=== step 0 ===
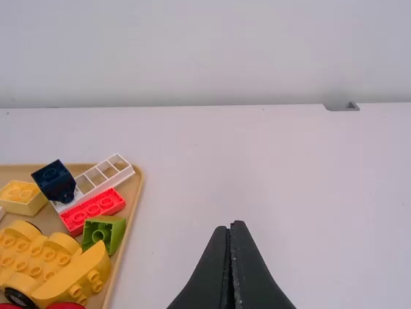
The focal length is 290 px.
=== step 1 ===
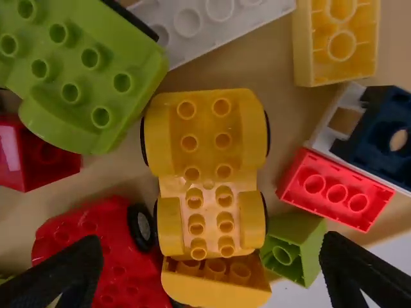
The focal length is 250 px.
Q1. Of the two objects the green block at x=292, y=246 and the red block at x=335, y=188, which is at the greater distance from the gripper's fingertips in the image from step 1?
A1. red block

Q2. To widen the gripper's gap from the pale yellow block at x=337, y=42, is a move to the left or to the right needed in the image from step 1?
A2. left

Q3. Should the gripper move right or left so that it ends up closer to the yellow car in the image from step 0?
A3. left

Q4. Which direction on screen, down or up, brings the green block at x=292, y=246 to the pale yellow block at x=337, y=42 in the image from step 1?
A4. up

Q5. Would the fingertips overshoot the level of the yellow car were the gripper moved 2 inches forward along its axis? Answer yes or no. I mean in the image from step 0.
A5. No

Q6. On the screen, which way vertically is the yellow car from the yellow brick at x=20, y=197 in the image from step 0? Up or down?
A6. down

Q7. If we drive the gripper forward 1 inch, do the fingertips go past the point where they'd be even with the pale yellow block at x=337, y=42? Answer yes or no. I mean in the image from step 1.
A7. No

